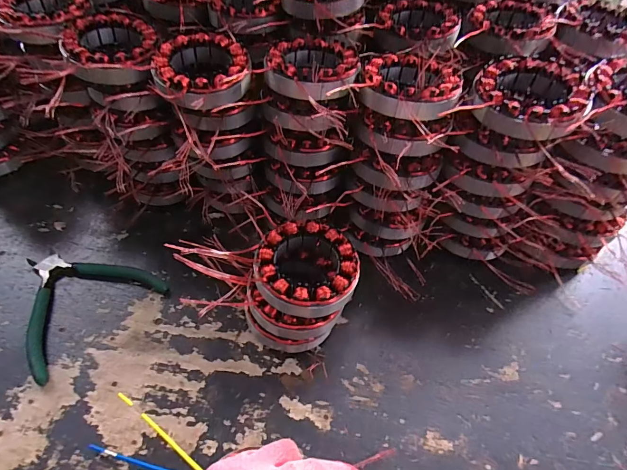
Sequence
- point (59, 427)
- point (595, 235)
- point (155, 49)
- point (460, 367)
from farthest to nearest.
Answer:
point (595, 235) → point (460, 367) → point (155, 49) → point (59, 427)

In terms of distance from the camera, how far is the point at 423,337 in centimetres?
38.2

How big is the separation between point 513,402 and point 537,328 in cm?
9.0

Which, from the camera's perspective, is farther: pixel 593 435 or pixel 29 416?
pixel 593 435

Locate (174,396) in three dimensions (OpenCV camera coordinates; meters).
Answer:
(-0.122, 0.141, 0.315)

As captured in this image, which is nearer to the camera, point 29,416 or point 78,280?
point 29,416

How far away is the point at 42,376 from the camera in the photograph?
1.009 ft

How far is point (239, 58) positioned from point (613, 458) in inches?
18.22

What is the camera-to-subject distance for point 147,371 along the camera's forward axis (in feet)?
1.064

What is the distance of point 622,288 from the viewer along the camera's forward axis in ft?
1.435

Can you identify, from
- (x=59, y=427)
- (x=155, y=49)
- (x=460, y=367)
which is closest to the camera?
(x=59, y=427)

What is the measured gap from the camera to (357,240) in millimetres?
421

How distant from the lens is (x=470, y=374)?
1.187ft

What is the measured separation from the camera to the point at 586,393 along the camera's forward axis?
1.185 feet

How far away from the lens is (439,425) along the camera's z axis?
0.328 m

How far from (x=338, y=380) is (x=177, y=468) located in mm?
150

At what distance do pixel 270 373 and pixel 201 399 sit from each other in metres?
0.064

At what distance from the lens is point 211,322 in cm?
36.4

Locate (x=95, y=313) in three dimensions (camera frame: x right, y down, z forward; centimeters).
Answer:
(-21.8, 7.8, 35.2)

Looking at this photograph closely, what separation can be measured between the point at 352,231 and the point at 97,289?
281 millimetres

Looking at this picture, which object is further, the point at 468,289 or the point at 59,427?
the point at 468,289

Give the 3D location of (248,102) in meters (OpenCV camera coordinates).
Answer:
(-0.063, -0.125, 0.346)

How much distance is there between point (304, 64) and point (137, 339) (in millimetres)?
315
